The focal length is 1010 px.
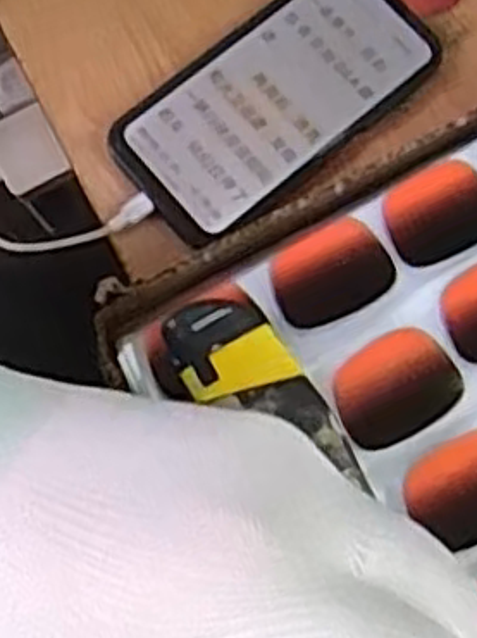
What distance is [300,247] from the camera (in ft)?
1.333

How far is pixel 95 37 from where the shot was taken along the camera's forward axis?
0.510 metres

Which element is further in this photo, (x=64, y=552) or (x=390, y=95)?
(x=390, y=95)

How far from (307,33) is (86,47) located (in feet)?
0.375

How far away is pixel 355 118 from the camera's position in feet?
1.607

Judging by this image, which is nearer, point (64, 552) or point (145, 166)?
point (64, 552)

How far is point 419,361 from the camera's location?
40.0 centimetres

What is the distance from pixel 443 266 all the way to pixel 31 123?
0.282 m

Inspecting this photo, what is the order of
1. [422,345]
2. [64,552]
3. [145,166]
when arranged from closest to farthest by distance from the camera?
[64,552], [422,345], [145,166]

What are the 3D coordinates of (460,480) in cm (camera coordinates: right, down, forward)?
(8.4, 5.9, 39.4)

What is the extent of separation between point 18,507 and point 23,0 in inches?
15.65

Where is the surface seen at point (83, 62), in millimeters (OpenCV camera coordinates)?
(-80, -131, 506)

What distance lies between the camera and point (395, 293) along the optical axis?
1.322ft

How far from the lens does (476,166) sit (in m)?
0.417

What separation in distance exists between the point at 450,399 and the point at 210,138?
175 mm

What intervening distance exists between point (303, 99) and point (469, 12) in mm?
108

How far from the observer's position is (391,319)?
40.1cm

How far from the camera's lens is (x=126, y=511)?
0.556 feet

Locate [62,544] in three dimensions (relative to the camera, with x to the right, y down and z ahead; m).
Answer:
(-0.028, 0.035, 0.166)

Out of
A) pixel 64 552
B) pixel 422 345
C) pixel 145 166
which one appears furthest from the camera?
pixel 145 166

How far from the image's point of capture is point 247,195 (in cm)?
47.8

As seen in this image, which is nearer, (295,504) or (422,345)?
(295,504)
